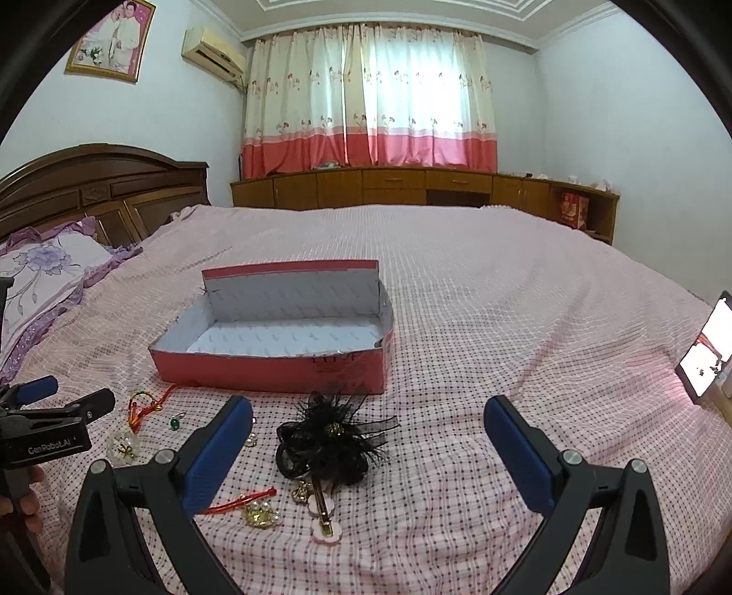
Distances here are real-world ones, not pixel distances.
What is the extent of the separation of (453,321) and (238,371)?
0.869ft

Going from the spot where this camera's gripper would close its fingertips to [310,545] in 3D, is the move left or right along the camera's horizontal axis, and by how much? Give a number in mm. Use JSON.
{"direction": "left", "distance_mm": 34}

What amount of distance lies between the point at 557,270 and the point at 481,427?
0.47 meters

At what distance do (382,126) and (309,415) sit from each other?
2673mm

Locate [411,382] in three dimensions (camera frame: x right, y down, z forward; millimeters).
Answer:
(44, 64, 268)

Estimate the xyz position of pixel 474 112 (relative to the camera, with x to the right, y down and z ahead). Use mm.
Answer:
(1039, -1973, 2022)

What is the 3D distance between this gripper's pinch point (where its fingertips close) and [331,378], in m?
0.13

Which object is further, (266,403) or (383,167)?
(383,167)

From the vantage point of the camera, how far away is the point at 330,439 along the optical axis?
0.18m

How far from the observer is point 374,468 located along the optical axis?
0.620ft

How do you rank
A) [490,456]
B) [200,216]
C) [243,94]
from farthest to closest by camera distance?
[243,94], [200,216], [490,456]

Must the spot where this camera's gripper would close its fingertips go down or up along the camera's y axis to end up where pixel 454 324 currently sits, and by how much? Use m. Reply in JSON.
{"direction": "up", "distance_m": 0.028}

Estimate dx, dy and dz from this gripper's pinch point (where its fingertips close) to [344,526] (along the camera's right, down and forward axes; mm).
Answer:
(-15, 97, 14)

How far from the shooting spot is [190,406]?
0.24 meters

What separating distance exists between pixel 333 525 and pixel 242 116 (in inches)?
117.26

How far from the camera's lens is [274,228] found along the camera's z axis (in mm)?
992

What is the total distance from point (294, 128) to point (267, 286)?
239.3cm

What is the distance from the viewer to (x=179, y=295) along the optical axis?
19.32 inches

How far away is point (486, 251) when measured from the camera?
63.2 centimetres

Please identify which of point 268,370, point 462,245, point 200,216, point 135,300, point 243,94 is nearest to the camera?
point 268,370

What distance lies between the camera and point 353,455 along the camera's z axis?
18.0 centimetres

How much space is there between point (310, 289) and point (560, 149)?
297.6cm

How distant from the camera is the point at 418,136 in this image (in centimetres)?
221.5

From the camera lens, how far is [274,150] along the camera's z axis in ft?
6.83

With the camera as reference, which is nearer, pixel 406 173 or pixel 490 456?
pixel 490 456

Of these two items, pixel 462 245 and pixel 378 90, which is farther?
pixel 378 90

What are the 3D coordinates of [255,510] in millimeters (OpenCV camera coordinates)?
(-76, 131, 147)
